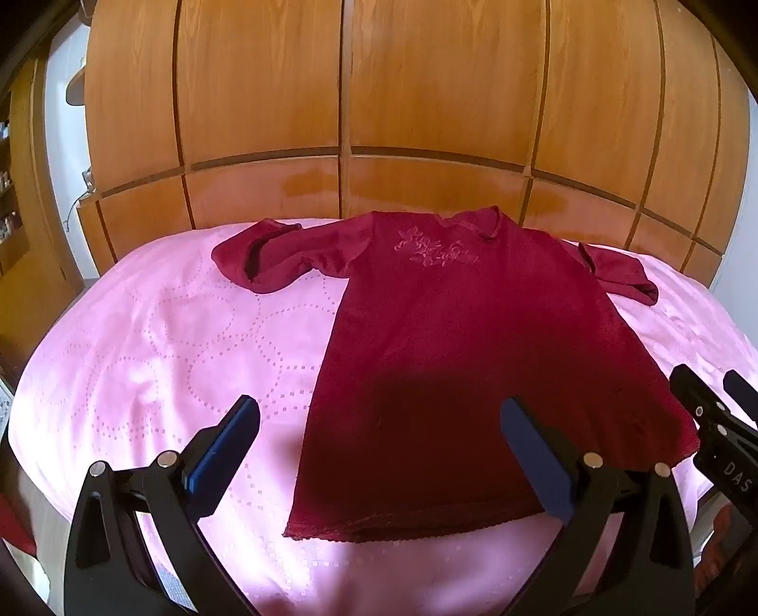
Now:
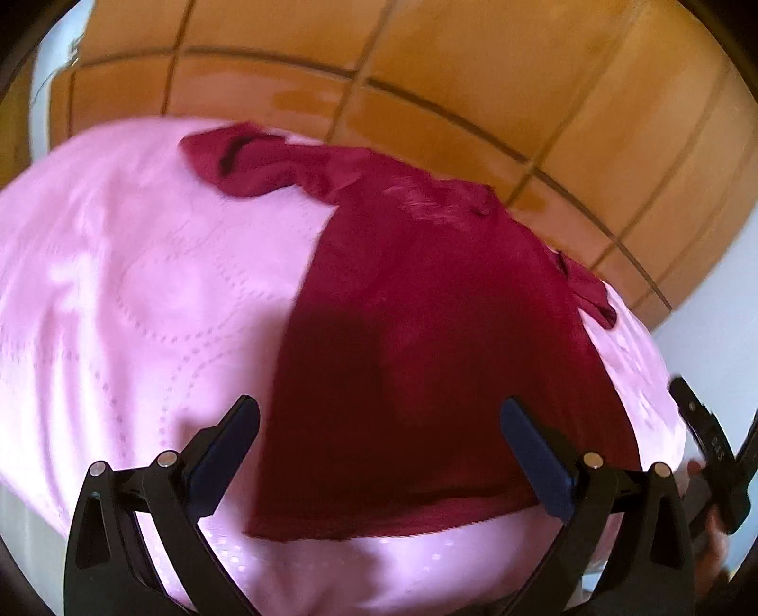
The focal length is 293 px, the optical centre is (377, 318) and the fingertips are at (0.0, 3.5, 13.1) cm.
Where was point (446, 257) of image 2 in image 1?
[459, 292]
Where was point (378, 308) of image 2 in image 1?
[395, 357]
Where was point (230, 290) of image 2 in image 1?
[272, 368]
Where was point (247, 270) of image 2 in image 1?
[283, 350]
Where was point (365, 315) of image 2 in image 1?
[384, 366]
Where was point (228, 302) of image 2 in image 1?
[271, 377]
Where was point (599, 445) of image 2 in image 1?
[637, 436]
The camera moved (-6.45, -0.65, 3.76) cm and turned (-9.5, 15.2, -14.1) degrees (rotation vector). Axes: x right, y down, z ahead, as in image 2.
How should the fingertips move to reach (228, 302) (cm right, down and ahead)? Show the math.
In image 1: (271, 377)
Lens distortion: small
With the camera's turn undone = (271, 377) rotated by (9.5, -15.2, 14.1) degrees = (167, 291)
Parallax in x = 167 - 228 = -61 px
Pixels from centre = 167 - 377 = -210 px
Depth = (focal length · move right - pixels from centre · move ahead) / parallax = (293 · (-6.45) - (-210) · 3.76) / (-61) = (-1889.85 - (-789.6)) / (-61) = -1100.25 / (-61) = 18.0 cm
Right of the camera ≈ -10.1 cm
Down from the camera ≈ -1.1 cm
From the fingertips = (right, down, depth) - fingertips = (-10.1, -1.1, 18.0) - (0.0, 3.5, 13.1) = (-10.1, -4.6, 4.9) cm
Is that point where the fingertips would close? no
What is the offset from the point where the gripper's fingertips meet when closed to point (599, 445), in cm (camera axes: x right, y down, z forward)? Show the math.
In image 1: (637, 436)
Lens distortion: large, but it has little effect on this depth
With the camera's turn undone = (637, 436) rotated by (9.5, -15.2, 14.1) degrees = (491, 408)
Parallax in x = 491 - 599 = -108 px
Pixels from centre = 491 - 377 = 114 px
Depth = (focal length · move right - pixels from centre · move ahead) / parallax = (293 · (-6.45) - 114 · 3.76) / (-108) = (-1889.85 - 428.64) / (-108) = -2318.49 / (-108) = 21.5 cm
Right of the camera ≈ 22.9 cm
Down from the camera ≈ 13.1 cm
From the fingertips = (right, down, depth) - fingertips = (22.9, 13.1, 21.5) - (0.0, 3.5, 13.1) = (22.9, 9.6, 8.4) cm
Is that point where the fingertips would close? no
